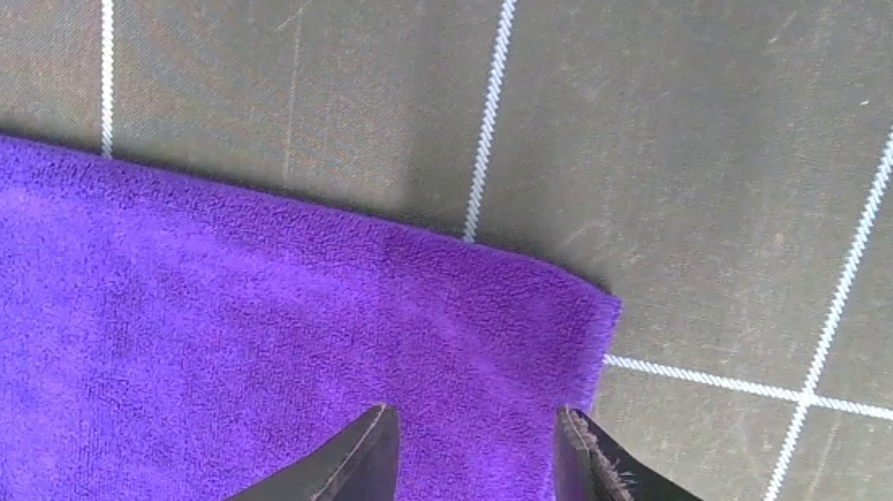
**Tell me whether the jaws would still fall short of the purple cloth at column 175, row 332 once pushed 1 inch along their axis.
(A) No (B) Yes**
(B)

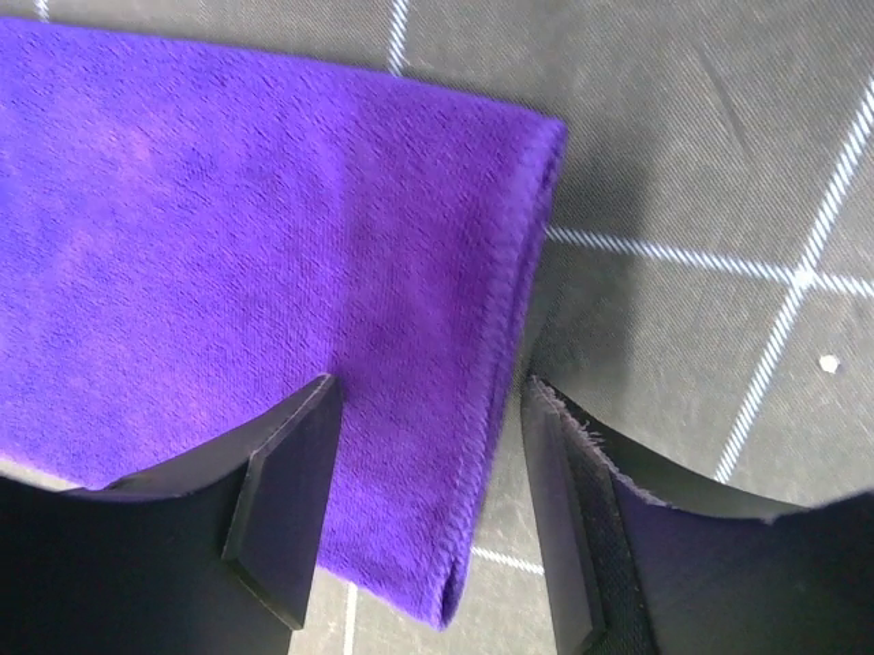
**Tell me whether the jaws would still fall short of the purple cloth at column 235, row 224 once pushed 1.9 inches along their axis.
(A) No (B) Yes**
(A)

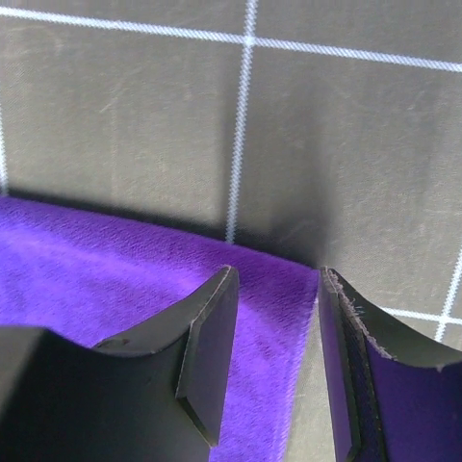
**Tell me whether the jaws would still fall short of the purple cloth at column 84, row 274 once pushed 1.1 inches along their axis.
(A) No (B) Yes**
(A)

